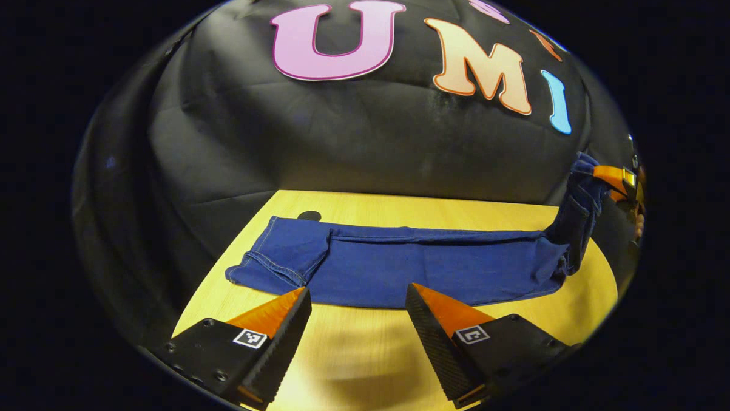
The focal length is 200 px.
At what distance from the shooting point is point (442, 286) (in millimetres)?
238

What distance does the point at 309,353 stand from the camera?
0.482ft

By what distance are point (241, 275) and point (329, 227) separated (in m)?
0.176

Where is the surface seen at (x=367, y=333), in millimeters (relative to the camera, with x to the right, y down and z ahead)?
(5, 167, 178)

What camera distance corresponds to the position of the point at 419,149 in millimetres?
392

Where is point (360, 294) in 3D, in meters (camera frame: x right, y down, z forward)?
(-0.005, 0.130, 0.225)

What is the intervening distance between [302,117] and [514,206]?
62.9 centimetres

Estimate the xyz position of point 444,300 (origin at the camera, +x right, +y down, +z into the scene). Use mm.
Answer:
(55, 73, 110)

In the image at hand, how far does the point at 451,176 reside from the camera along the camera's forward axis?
1.422 ft

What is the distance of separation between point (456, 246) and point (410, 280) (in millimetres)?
121

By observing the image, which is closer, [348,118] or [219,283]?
[219,283]

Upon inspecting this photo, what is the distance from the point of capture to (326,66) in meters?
0.276

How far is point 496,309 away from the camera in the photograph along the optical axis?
0.193m

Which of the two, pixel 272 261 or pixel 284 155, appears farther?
pixel 284 155

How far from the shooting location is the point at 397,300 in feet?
0.712

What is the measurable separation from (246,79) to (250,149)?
194mm

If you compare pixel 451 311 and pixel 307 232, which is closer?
pixel 451 311

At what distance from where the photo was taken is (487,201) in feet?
1.568

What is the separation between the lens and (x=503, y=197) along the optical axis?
466 millimetres

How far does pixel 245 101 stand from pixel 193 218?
0.433 meters

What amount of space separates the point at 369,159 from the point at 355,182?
0.073 meters

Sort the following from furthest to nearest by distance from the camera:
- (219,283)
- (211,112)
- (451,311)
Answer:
(211,112) → (219,283) → (451,311)

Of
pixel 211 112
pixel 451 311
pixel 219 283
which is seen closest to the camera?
pixel 451 311
